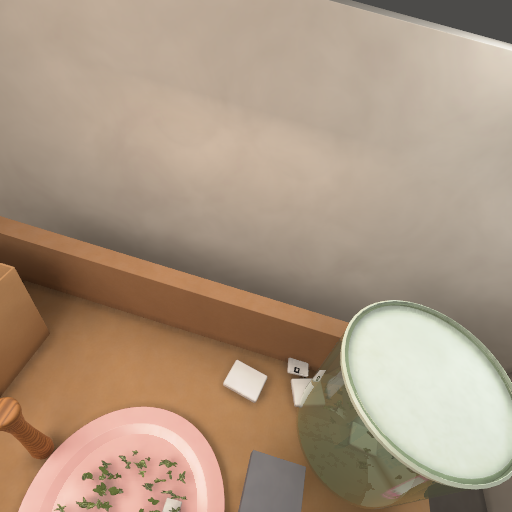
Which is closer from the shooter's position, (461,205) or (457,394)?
(457,394)

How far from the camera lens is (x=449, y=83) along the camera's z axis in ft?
3.409

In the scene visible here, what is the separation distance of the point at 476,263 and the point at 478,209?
30.3cm

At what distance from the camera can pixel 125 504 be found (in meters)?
1.019

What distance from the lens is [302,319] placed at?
49.20 inches

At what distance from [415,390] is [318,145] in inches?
35.63

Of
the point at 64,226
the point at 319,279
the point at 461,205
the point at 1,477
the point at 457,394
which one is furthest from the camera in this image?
the point at 64,226

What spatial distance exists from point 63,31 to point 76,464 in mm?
1511

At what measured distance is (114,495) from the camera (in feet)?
3.376

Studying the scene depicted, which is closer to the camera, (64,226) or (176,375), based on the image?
(176,375)

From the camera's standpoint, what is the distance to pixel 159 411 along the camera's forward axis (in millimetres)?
1197

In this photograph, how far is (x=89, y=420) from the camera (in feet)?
3.803

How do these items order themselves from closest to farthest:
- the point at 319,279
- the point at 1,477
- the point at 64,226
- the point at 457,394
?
the point at 457,394 → the point at 1,477 → the point at 319,279 → the point at 64,226

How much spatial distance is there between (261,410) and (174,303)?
0.545 meters

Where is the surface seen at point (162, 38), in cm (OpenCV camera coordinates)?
(-32.6, -75.8, 114.2)

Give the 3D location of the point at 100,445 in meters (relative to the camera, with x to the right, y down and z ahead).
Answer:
(-0.526, 0.641, 1.110)

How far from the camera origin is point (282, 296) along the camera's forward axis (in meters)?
1.964

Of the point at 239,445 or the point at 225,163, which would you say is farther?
the point at 225,163

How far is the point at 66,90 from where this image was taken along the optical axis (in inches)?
53.66

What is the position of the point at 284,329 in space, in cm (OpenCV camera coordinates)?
(11.1, 28.5, 127.3)

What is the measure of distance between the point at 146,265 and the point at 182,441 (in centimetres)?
65.3

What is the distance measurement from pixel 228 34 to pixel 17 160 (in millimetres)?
1321

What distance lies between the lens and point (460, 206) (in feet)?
4.309
